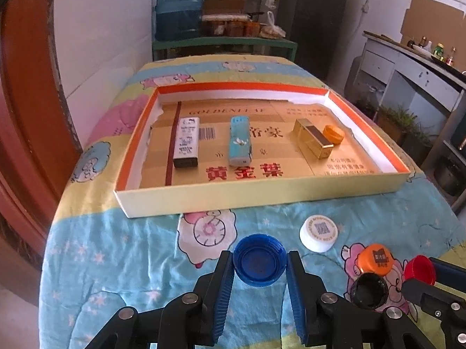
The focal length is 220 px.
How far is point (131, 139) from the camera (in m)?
0.178
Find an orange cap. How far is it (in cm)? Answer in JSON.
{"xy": [377, 260], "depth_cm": 15.2}
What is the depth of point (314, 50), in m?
1.867
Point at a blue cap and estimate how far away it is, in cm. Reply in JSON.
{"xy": [258, 257], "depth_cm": 12.2}
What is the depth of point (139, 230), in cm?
15.4
